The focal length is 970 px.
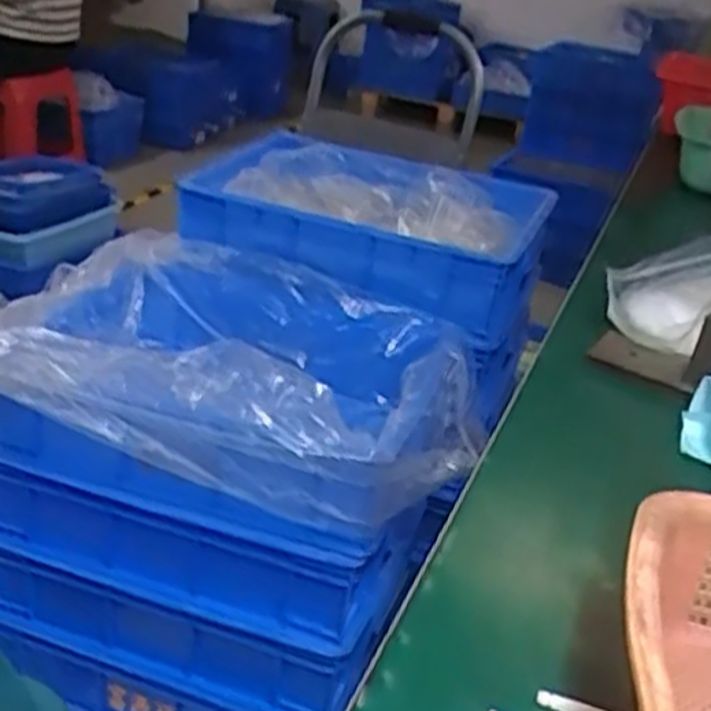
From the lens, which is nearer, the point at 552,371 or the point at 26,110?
the point at 552,371

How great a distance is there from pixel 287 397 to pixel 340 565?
0.154m

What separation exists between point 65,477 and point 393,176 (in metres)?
0.535

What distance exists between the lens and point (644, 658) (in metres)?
0.351

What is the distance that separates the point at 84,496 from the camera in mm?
887

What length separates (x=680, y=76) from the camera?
119.3 cm

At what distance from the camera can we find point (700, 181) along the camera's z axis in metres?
1.126

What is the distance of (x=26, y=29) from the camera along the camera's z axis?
2.129 meters

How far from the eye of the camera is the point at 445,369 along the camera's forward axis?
0.971 metres

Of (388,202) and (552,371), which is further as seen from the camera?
(388,202)

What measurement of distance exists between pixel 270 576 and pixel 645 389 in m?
0.366

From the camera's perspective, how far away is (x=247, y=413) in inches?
31.10

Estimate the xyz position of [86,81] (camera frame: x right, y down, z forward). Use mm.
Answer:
(-724, -739, 2608)

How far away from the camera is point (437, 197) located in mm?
1098

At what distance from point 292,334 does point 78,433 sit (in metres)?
0.278

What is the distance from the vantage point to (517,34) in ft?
8.833

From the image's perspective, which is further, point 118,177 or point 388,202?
point 118,177

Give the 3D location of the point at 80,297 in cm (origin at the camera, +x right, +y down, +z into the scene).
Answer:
(-27.8, -5.8, 97.5)

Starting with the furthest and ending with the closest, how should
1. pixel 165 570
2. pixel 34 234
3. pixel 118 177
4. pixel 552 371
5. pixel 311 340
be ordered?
pixel 118 177 > pixel 34 234 > pixel 311 340 > pixel 165 570 > pixel 552 371

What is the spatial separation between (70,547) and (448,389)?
1.297ft

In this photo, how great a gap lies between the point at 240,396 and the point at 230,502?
91 mm

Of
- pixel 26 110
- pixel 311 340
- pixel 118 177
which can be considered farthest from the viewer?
pixel 118 177

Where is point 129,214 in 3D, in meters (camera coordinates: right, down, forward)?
(-0.609, -0.380, 2.601)
